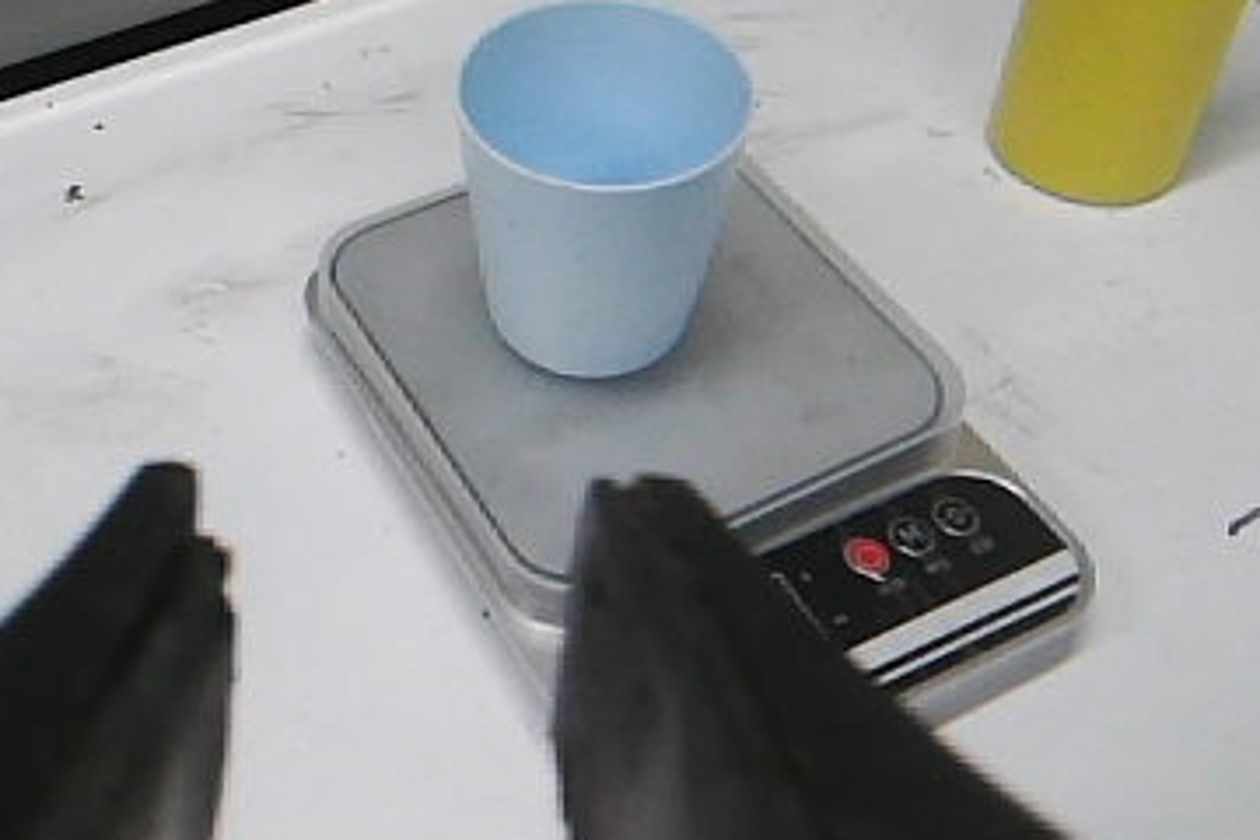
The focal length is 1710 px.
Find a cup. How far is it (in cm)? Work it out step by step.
Location: (607, 110)
Endpoints: (605, 1), (605, 376)
Span in the image = 376 - 1 = 375 px
True span ≈ 9.9 cm
Distance from the camera = focal length · true span / span in the image = 1710 · 9.9 / 375 = 45.1 cm
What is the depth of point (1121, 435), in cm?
49.7
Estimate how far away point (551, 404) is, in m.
0.459
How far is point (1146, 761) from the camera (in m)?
0.422
